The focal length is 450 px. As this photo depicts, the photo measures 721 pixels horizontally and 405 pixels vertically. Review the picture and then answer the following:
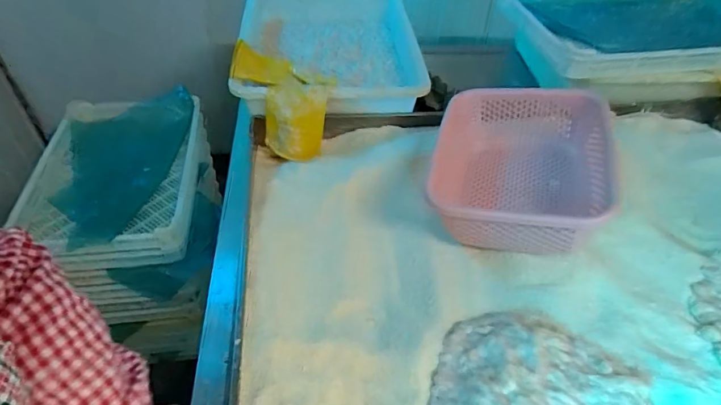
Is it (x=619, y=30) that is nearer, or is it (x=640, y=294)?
(x=640, y=294)

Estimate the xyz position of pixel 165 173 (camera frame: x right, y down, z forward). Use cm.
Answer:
(-44.7, -6.7, 104.3)

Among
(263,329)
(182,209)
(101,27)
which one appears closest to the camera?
(263,329)

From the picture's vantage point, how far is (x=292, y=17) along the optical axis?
0.883 metres

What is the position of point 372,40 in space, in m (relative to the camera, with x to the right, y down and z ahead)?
(0.024, -0.317, 0.889)

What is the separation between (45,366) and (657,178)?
912 millimetres

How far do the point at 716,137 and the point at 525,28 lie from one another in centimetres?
42.7

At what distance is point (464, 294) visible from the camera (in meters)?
0.604

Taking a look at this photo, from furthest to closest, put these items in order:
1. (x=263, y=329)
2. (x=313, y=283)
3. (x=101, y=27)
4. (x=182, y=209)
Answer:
(x=101, y=27) > (x=182, y=209) > (x=313, y=283) > (x=263, y=329)

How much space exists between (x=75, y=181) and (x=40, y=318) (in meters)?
0.829

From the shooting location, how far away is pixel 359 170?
74.1 cm

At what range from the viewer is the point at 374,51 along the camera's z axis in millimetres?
874

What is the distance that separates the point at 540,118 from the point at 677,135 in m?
0.366

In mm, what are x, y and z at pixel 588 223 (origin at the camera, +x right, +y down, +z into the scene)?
(273, 25, 544)

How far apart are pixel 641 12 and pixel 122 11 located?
4.692 ft

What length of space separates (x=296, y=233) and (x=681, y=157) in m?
0.731

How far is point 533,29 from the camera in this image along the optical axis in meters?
0.965

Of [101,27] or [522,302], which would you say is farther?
[101,27]

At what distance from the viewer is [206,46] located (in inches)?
49.89

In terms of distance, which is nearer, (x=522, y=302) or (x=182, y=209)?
(x=522, y=302)

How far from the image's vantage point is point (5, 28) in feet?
4.919

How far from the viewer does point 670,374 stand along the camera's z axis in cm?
51.5

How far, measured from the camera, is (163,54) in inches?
56.31
